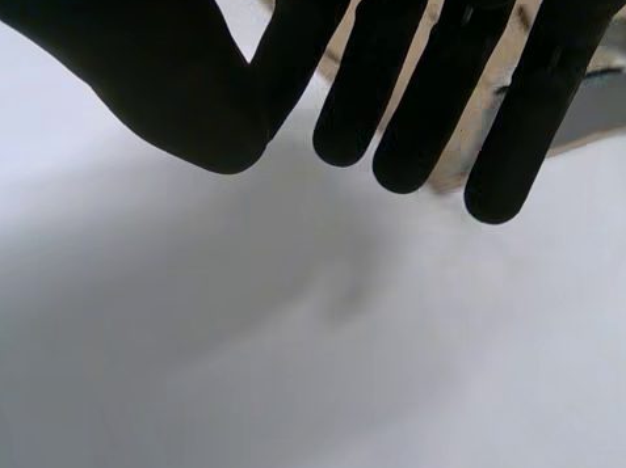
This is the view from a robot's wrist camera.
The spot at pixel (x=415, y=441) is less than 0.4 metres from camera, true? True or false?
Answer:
true
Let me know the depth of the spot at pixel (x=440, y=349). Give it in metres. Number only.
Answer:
0.240
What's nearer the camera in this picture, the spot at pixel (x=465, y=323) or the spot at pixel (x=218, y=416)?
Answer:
spot at pixel (x=218, y=416)
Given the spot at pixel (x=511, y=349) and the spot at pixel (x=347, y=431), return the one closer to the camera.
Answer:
spot at pixel (x=347, y=431)
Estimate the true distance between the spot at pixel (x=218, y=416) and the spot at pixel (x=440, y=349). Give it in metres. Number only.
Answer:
0.104
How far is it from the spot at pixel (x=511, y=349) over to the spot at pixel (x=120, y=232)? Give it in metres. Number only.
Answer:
0.189
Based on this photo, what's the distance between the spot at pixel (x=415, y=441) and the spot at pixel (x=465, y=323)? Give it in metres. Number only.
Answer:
0.060
